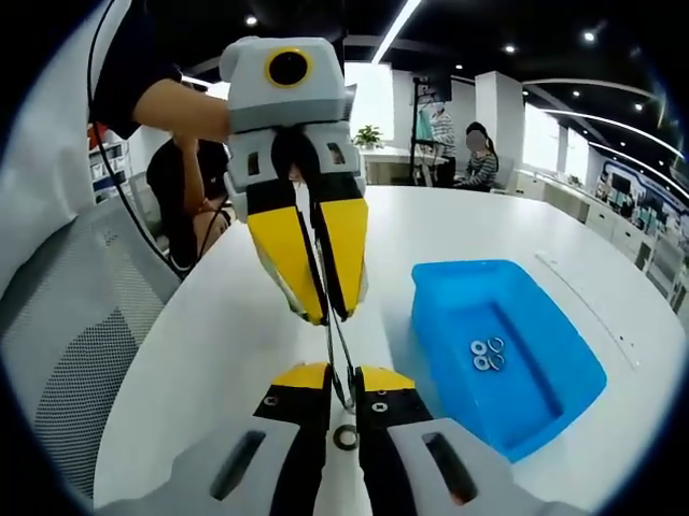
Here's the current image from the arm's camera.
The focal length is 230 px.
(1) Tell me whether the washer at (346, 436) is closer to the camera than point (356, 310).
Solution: Yes
